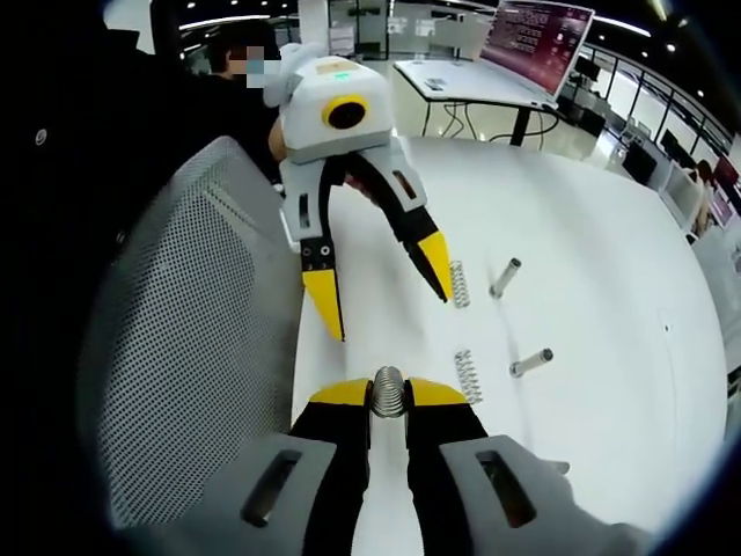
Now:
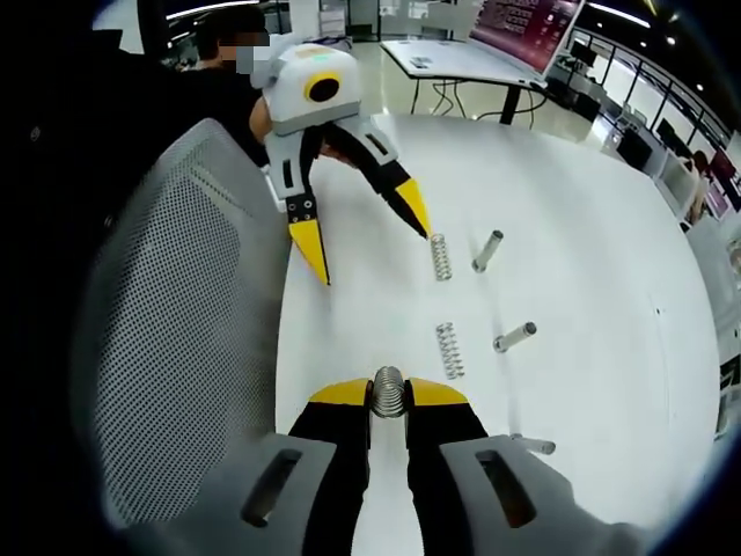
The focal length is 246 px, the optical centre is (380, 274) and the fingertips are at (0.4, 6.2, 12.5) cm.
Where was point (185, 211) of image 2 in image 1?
[201, 229]
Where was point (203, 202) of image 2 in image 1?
[219, 222]
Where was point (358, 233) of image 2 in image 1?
[377, 276]
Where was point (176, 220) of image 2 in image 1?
[191, 239]
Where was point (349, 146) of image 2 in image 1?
[373, 182]
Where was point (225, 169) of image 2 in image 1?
[241, 189]
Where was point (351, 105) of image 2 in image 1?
[379, 135]
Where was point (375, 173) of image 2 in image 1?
[399, 219]
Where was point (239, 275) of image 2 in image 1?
[254, 297]
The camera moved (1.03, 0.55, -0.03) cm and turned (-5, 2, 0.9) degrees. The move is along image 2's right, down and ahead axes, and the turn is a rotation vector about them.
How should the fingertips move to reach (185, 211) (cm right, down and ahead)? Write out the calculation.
In image 1: (201, 229)
Lens distortion: too large to triangulate
Depth by eye ≈ 16.7 cm
Right of the camera ≈ -17.7 cm
Down from the camera ≈ -5.8 cm
From the fingertips = (right, down, depth) − fingertips = (-17.7, -5.8, 16.7) − (0.4, 6.2, 12.5) = (-18.1, -12.0, 4.2) cm
Is that point where the fingertips would close? no
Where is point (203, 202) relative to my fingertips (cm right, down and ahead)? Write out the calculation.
In image 1: (219, 222)
Lens distortion: too large to triangulate
Depth by eye ≈ 18.4 cm
Right of the camera ≈ -17.0 cm
Down from the camera ≈ -7.0 cm
From the fingertips = (right, down, depth) − fingertips = (-17.0, -7.0, 18.4) − (0.4, 6.2, 12.5) = (-17.4, -13.2, 5.9) cm
Is that point where the fingertips would close? no
